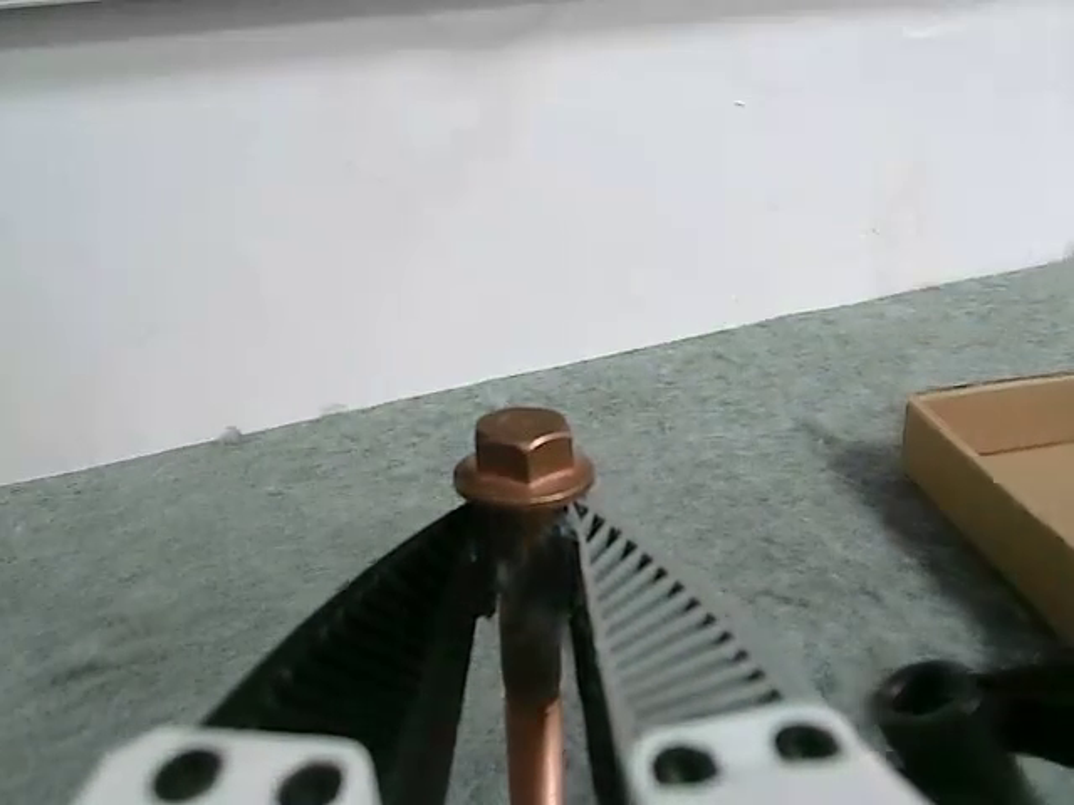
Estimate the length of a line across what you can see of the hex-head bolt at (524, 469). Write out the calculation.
True span ≈ 1.5 cm
Endpoints: (524, 408), (524, 508)
Span in the image = 508 - 408 = 100 px
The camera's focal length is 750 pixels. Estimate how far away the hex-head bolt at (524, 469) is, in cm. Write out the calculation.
Depth = focal length · true span / span in the image = 750 · 1.5 / 100 = 11.2 cm
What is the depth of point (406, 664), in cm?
9.2
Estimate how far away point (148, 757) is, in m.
0.07
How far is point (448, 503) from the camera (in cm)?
37.5
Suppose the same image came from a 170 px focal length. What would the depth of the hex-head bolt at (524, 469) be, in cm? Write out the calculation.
Depth = focal length · true span / span in the image = 170 · 1.5 / 100 = 2.5 cm
